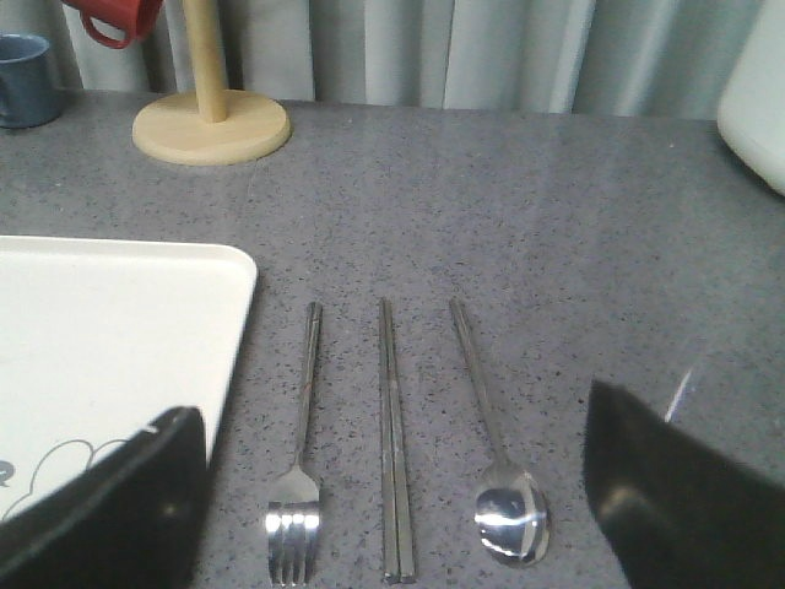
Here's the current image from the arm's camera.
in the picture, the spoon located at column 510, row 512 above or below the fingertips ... below
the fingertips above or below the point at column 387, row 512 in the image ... above
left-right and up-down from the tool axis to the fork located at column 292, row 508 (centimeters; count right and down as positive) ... [-5.0, 13.2]
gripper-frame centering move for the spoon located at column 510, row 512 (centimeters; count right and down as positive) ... [5.6, 14.2]
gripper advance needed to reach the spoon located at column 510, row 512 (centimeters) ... 14.4
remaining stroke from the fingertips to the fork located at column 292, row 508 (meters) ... 0.134
